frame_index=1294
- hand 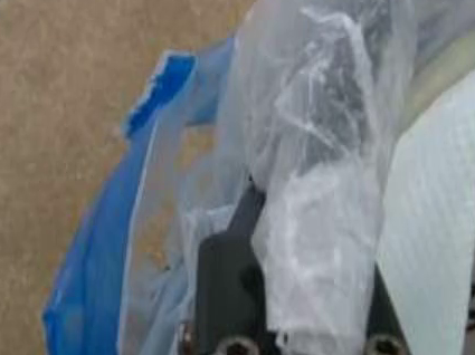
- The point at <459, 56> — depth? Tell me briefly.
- I'd estimate 16.5 centimetres.
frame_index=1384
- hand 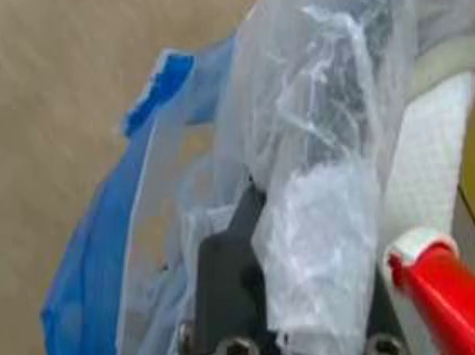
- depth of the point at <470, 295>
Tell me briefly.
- 14.5 centimetres from the camera.
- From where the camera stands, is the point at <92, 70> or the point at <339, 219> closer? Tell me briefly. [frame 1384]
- The point at <339, 219> sits closer.
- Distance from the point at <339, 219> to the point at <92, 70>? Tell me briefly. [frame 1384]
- Somewhere around 43.6 centimetres.
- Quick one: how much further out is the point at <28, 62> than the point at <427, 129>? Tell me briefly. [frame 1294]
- I'd say 36.4 centimetres.
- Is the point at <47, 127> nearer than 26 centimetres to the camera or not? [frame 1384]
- No
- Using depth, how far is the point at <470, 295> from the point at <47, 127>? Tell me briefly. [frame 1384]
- approx 39.3 centimetres
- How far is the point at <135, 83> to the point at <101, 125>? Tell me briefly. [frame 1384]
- Around 5.1 centimetres.
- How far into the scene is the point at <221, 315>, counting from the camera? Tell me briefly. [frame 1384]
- It's roughly 11.0 centimetres from the lens.
